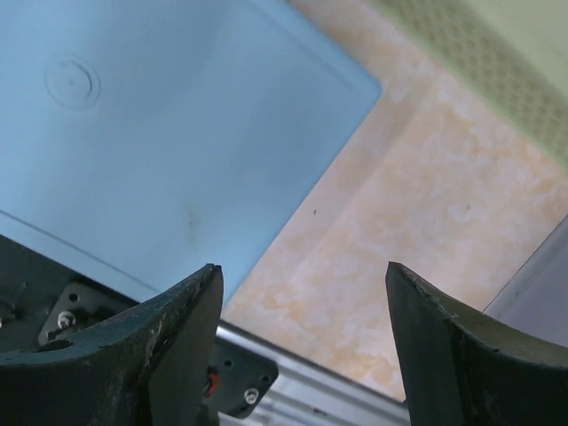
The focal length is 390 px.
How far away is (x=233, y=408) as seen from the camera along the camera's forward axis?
37.7 cm

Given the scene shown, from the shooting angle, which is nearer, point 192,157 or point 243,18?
point 243,18

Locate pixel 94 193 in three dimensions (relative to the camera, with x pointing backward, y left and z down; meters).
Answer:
(-0.218, 0.103, -0.010)

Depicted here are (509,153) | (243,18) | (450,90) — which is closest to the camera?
(243,18)

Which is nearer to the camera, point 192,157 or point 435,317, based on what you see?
point 435,317

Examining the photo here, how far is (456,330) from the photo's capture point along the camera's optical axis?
0.259 ft

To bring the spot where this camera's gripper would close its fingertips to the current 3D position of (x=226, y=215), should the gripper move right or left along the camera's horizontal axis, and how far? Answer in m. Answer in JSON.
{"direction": "left", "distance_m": 0.041}

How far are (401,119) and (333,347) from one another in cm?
22.3

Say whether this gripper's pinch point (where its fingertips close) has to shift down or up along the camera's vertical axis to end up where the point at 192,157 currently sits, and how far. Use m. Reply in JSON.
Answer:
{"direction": "up", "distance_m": 0.052}

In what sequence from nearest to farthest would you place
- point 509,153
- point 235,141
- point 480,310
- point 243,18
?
point 243,18 → point 235,141 → point 509,153 → point 480,310

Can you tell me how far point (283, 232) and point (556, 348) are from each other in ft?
0.872

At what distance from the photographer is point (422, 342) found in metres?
0.098

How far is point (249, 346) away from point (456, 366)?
30.8cm

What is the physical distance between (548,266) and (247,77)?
40.3 centimetres

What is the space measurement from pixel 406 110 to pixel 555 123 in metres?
0.106

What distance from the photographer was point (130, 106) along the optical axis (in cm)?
20.4

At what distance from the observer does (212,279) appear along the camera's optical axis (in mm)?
128

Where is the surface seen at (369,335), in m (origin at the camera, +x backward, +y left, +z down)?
(-0.369, -0.084, 0.120)

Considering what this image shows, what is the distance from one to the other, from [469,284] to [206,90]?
11.86 inches

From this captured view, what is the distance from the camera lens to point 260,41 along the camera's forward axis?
198 mm

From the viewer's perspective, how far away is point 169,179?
0.717 ft

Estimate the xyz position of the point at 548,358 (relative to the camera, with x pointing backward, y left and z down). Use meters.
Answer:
(-0.057, -0.042, 0.023)

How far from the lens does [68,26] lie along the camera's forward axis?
0.622 feet

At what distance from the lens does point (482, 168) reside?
319mm

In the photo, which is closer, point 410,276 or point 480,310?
point 410,276

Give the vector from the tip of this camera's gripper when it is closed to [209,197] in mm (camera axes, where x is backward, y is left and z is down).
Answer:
(-75, 50, -30)

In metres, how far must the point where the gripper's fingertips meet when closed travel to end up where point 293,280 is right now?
0.198
